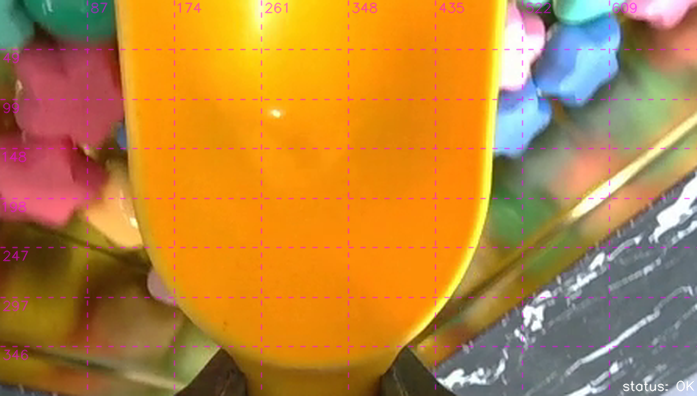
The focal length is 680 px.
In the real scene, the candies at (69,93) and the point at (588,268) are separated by 9 inches, point to point.
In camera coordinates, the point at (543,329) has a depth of 13 inches.
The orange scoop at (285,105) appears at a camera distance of 5 inches.
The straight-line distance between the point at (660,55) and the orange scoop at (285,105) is 4 inches.
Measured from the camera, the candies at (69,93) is 5 inches away.
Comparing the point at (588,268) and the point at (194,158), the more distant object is the point at (588,268).
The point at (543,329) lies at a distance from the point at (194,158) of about 10 inches.
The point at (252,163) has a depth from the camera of 5 inches.
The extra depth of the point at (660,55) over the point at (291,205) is 2 inches.
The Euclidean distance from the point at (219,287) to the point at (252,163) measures 1 inch.
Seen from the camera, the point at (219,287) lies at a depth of 5 inches.
